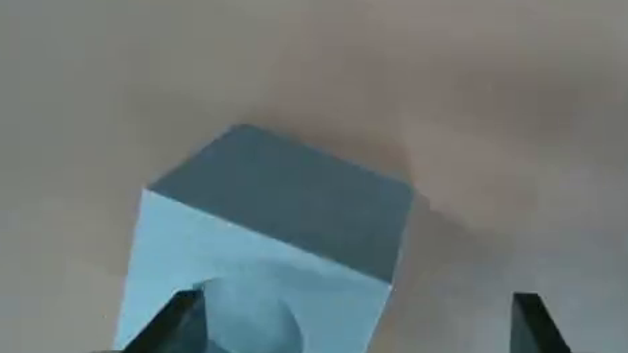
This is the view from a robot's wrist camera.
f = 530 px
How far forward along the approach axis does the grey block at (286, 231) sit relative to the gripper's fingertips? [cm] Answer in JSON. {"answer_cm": 2.8}
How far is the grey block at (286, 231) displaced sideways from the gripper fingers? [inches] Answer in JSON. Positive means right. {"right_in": -1.1}
